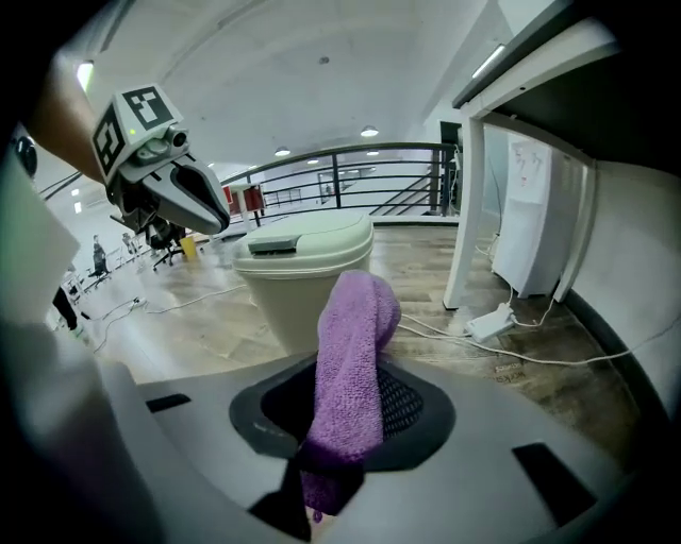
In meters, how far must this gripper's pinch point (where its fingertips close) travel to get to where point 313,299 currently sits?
0.10

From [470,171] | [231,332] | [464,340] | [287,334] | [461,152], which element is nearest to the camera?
[287,334]

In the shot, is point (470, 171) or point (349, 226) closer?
point (349, 226)

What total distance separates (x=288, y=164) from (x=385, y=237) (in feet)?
5.57

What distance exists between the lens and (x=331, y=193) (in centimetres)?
209.2

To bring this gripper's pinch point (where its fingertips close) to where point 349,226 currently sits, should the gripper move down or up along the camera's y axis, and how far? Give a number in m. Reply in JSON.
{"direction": "up", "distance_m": 0.112}

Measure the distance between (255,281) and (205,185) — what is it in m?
0.14

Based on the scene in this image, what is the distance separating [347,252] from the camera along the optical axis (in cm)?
17.7

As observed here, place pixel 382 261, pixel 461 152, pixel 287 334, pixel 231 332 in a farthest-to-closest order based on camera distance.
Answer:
pixel 461 152
pixel 382 261
pixel 231 332
pixel 287 334

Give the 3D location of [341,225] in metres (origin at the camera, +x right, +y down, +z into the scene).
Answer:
(-0.003, -0.062, 0.198)

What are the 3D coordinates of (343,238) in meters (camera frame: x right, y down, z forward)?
(-0.001, -0.040, 0.178)

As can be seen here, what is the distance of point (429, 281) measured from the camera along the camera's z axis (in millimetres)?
788

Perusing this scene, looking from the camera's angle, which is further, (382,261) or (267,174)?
(267,174)

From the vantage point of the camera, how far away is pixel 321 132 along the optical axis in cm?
415.3

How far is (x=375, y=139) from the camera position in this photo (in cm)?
411.4

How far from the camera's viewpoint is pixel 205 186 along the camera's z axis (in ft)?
0.49

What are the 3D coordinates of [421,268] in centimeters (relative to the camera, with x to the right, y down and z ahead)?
(47.3, -3.8, 91.5)

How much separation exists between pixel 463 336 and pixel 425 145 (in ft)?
6.96

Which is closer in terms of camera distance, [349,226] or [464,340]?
[349,226]

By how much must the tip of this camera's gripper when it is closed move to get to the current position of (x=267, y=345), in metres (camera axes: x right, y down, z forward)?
(-0.268, 0.206, 0.415)

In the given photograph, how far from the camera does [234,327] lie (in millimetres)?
609

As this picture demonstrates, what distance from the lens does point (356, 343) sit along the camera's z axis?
0.306ft

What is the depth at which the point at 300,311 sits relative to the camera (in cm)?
21.4

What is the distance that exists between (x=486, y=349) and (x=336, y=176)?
85.91 inches

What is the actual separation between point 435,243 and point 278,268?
55.99 inches

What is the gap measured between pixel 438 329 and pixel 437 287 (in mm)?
289

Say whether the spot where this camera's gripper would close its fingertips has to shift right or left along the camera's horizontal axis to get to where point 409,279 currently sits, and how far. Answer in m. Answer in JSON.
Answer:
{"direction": "right", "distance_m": 0.355}
